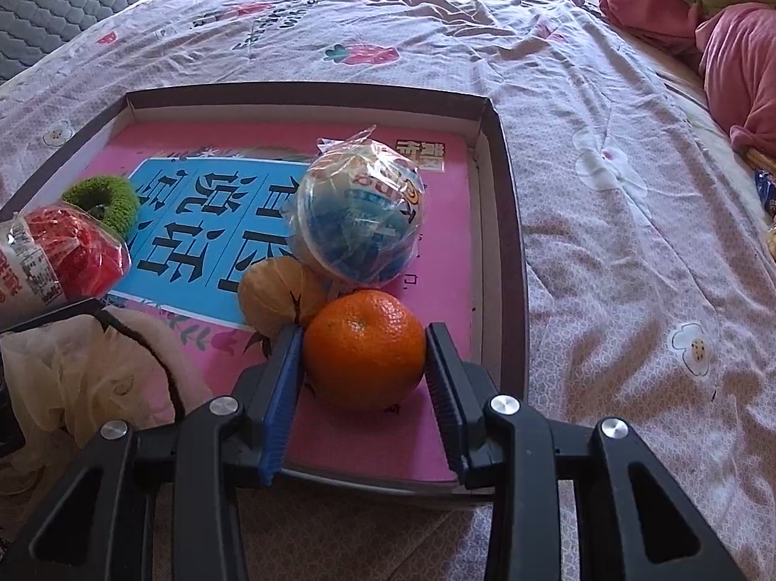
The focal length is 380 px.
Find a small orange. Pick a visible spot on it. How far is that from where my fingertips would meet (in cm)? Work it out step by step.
Where the fingertips would meet: pixel (369, 341), depth ≈ 12.9 cm
Small orange: pixel (364, 343), depth ≈ 10.2 cm
Forward = object depth − fingertip depth = 10.2 − 12.9 = -2.7 cm
Right of the fingertips ≈ -0.2 cm
Down from the fingertips ≈ -0.7 cm
Straight-line distance = √(forward² + right² + down²) = √((-2.7)² + (-0.2)² + (-0.7)²) = 2.8 cm
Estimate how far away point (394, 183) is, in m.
0.134
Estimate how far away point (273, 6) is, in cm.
47.6
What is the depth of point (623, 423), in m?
0.062
